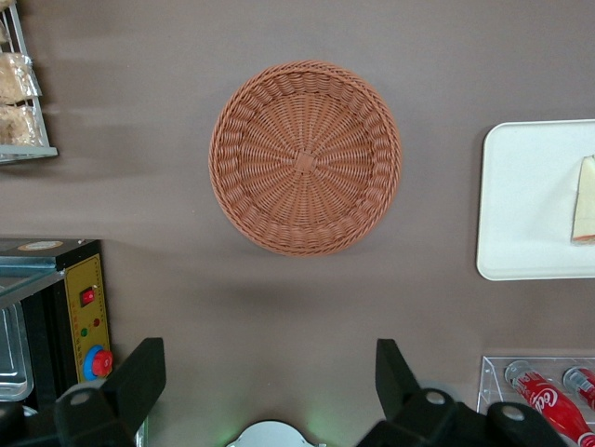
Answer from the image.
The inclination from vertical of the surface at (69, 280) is 0 deg.
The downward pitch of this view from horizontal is 79 deg.
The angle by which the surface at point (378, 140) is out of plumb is 32 deg.
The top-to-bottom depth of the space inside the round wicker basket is 4.7 cm.
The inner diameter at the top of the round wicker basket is 27.5 cm.
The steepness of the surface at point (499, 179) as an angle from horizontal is 1 deg.
